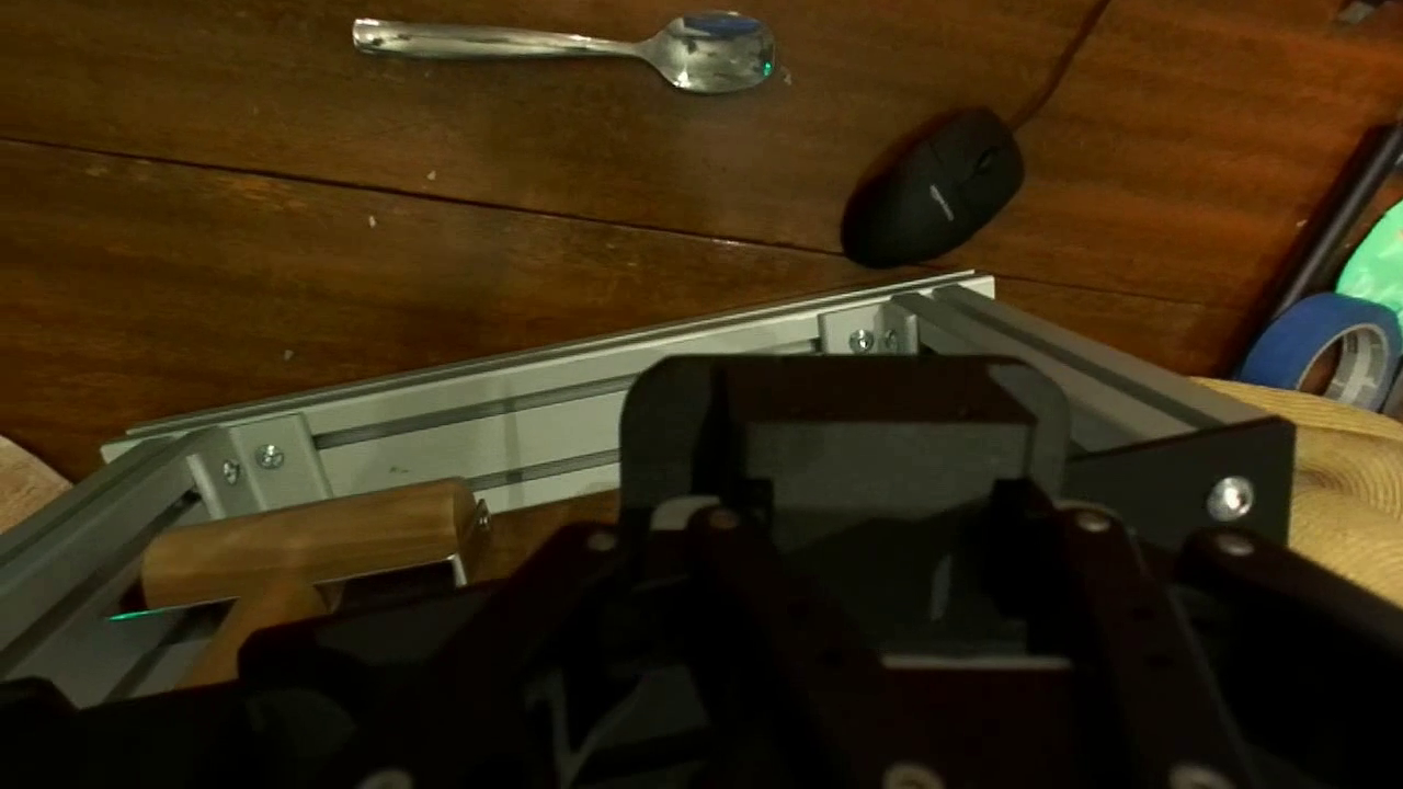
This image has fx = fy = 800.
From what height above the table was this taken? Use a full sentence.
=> The camera is 45.5 centimetres above the table.
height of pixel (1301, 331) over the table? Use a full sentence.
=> Pixel (1301, 331) is 4.2 centimetres above the table.
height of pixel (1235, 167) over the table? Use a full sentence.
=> Measured up from the table, pixel (1235, 167) is at 0.0 centimetres.
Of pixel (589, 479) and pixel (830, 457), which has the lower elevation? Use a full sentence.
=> The one that's lower is pixel (589, 479).
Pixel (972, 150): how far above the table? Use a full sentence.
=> Relative to the table, the height of pixel (972, 150) is 2.7 centimetres.
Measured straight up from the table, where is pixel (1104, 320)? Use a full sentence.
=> Measured up from the table, pixel (1104, 320) is at 0.0 centimetres.
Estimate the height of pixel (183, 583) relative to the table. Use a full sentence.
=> Measured up from the table, pixel (183, 583) is at 17.7 centimetres.
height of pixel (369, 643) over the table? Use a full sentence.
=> Relative to the table, the height of pixel (369, 643) is 26.8 centimetres.
